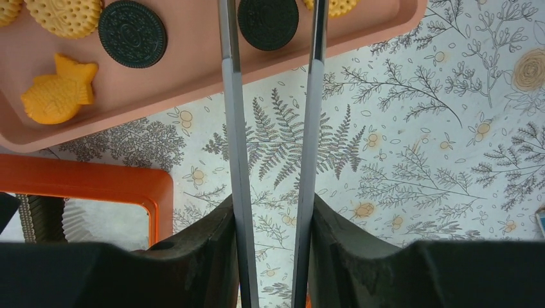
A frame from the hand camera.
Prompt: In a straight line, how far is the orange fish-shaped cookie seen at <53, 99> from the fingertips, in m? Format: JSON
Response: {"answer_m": 0.185}

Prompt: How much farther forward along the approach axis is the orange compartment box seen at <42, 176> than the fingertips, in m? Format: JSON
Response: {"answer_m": 0.052}

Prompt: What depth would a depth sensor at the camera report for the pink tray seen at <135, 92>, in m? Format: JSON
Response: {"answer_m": 0.228}

